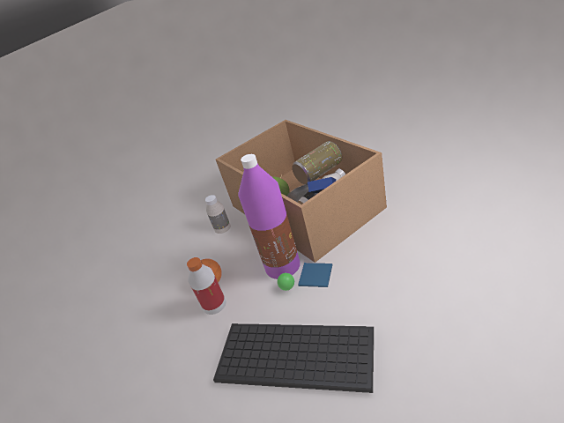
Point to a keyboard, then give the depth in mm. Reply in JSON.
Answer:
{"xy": [299, 357], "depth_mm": 785}

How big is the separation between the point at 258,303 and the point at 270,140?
52.8cm

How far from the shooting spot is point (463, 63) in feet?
5.591

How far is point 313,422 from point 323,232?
415 mm

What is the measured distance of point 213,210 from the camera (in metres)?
1.126

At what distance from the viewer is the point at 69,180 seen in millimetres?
1680

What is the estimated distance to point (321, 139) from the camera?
45.51 inches

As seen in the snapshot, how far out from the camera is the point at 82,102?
2.504 metres

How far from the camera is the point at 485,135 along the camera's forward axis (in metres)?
1.258

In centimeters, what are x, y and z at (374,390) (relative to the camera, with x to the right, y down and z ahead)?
(16.0, 31.2, 72.0)

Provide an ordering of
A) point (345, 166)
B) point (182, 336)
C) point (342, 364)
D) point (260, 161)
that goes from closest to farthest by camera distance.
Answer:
1. point (342, 364)
2. point (182, 336)
3. point (345, 166)
4. point (260, 161)

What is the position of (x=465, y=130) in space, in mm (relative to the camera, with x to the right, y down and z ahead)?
(579, -254, 1301)

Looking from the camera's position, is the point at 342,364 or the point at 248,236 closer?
the point at 342,364

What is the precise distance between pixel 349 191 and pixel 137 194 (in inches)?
32.60

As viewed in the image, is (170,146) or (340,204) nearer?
(340,204)

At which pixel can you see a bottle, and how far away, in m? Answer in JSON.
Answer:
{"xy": [205, 286], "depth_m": 0.890}

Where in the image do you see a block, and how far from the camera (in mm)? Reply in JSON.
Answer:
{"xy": [320, 184], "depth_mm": 1009}

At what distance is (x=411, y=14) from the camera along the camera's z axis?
7.847 feet

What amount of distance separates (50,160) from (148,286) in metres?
1.170

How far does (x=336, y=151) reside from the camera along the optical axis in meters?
1.053
